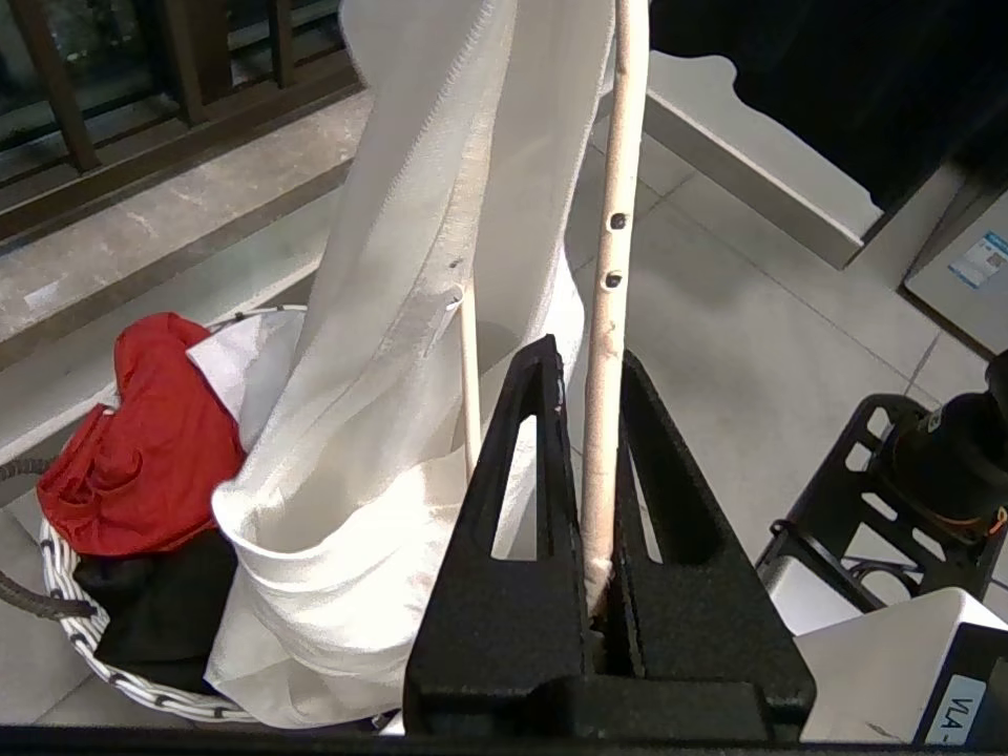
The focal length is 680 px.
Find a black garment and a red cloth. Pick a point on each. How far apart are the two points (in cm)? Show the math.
Black garment: at (160, 591), depth: about 53.1 cm
Red cloth: at (146, 460), depth: about 54.6 cm
Gap across the image: about 10.3 cm
Depth gap = 54.6 - 53.1 = 1.5 cm
Distance = sqrt(gap across the image^2 + depth gap^2) = sqrt(10.3^2 + 1.5^2) = 10.4 cm
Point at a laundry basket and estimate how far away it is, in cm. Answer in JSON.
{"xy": [66, 605], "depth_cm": 51.6}
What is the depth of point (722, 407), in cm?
116.2
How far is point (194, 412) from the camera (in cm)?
56.3
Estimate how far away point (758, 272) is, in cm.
134.2
